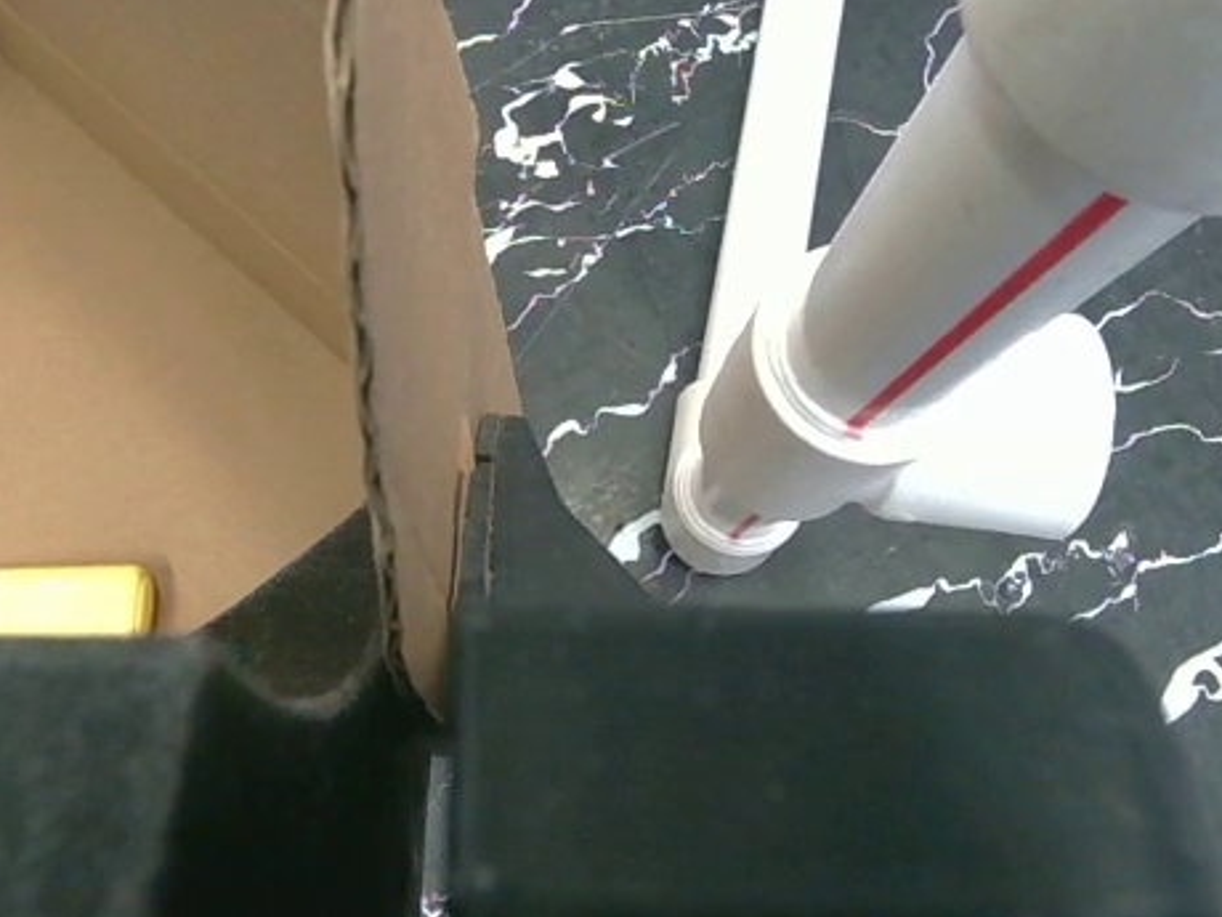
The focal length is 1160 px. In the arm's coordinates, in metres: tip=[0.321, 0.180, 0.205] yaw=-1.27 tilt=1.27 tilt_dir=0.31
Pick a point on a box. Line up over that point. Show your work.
Box: pixel (33, 224)
Going straight down, the gripper lands at: (470, 440)
Offset right in the picture ~ -0.152 m
Offset up in the picture ~ 0.126 m
Picture right, in the arm's axes = (cos(yaw), sin(yaw)) = (cos(-1.27), sin(-1.27)) = (0.296, -0.955)
Picture up, in the arm's axes = (-sin(yaw), cos(yaw)) = (0.955, 0.296)
Move = offset right * picture right + offset up * picture up = -0.152 * (0.296, -0.955) + 0.126 * (0.955, 0.296) = (0.075, 0.182) m
New position = tip + move = (0.321, 0.180) + (0.075, 0.182) = (0.396, 0.362) m
Length of the move = sqrt(0.075**2 + 0.182**2) = 0.197 m
Already lined up (within 0.02 m)? 0.197 >= 0.02, so no
